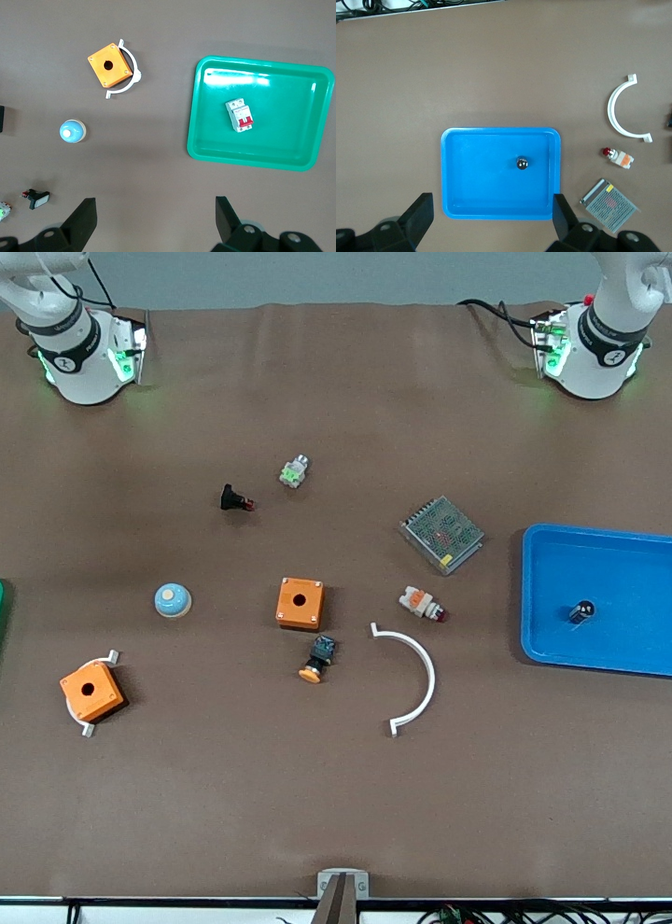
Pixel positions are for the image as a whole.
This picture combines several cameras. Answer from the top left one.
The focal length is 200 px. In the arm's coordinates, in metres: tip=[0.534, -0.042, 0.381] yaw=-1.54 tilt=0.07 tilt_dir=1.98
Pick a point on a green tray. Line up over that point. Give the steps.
Green tray: at (199, 105)
Where the gripper would land: (173, 129)
Offset right in the image: about 0.070 m
Offset up in the image: about 0.063 m
Image right, in the arm's axes = (cos(yaw), sin(yaw)) = (cos(-1.54), sin(-1.54)) = (0.031, -1.000)
Image up, in the arm's axes = (-sin(yaw), cos(yaw)) = (1.000, 0.031)
Move = offset right * image right + offset up * image up = 0.070 * (0.031, -1.000) + 0.063 * (1.000, 0.031) = (0.065, -0.068) m
New position = tip + move = (0.534, -0.042) + (0.065, -0.068) = (0.599, -0.110) m
Length of the move = sqrt(0.065^2 + (-0.068)^2) = 0.094 m
Lined up already (within 0.02 m)? 0.094 >= 0.02, so no
